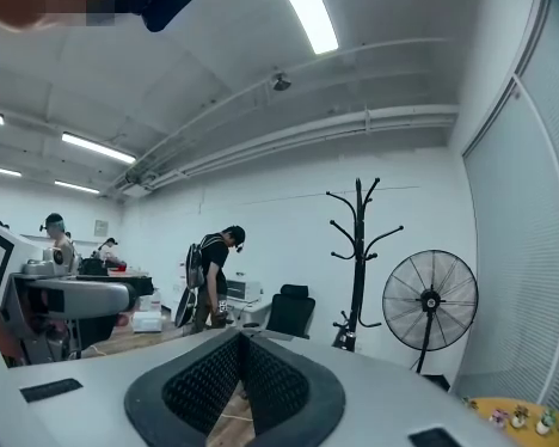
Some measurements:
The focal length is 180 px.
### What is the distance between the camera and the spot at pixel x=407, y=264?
Its depth is about 1305 mm.

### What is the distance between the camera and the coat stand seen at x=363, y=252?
Its depth is about 833 mm.

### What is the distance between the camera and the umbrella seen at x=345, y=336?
Its depth is about 807 mm.

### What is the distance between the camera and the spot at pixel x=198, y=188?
Its depth is about 3225 mm.

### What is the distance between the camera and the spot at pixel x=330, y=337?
Its depth is about 1900 mm.

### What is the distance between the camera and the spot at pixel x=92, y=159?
Its depth is about 2823 mm.

